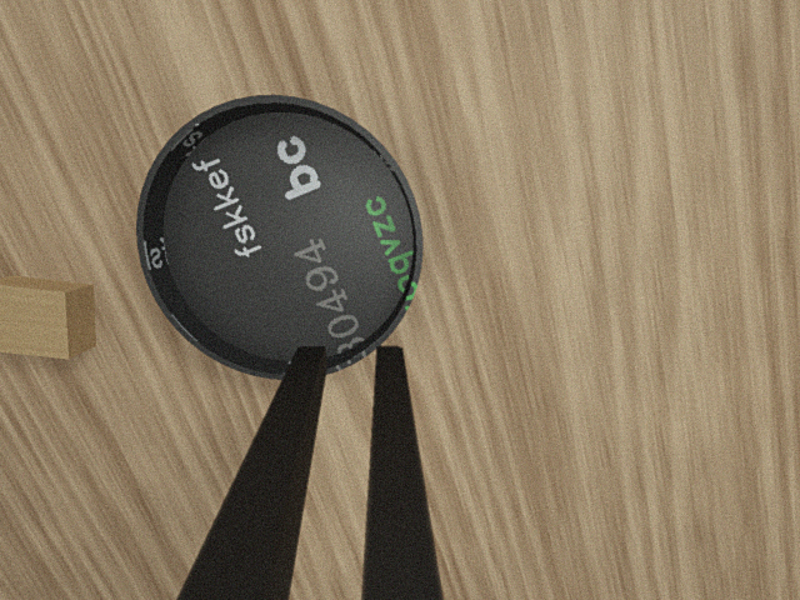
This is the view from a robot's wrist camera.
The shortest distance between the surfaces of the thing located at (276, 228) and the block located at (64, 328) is 28 millimeters.
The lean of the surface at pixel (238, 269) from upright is 90°.
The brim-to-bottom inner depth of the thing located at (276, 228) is 11 millimeters.
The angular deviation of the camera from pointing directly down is 13°.
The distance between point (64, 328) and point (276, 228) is 80 millimeters.
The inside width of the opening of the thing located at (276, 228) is 89 millimeters.
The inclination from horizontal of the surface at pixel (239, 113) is 86°.
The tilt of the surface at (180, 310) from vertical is 3°.
